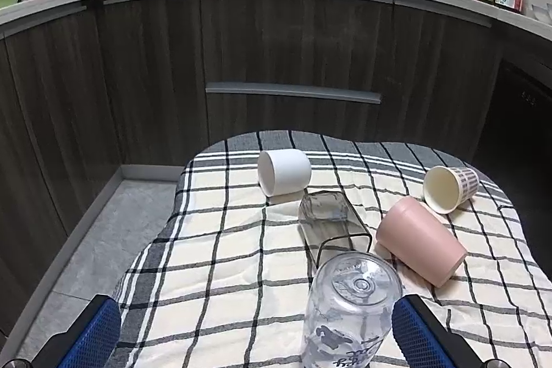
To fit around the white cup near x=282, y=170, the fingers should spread 0.081 meters.
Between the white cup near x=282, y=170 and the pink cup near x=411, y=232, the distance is 0.198 meters.
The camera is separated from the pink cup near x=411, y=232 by 0.372 meters.
